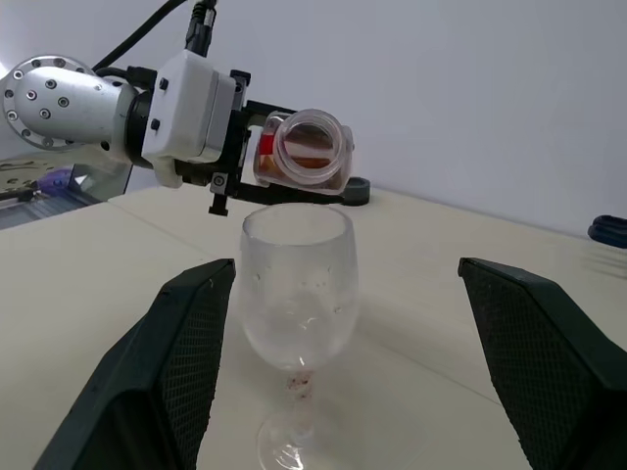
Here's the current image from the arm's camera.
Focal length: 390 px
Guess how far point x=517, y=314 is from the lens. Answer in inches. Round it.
3
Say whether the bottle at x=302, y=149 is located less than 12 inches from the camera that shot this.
yes
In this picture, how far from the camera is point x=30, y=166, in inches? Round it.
9
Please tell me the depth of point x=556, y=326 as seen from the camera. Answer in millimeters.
66
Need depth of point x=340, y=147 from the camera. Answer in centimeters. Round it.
20
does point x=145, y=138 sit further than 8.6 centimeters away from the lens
yes
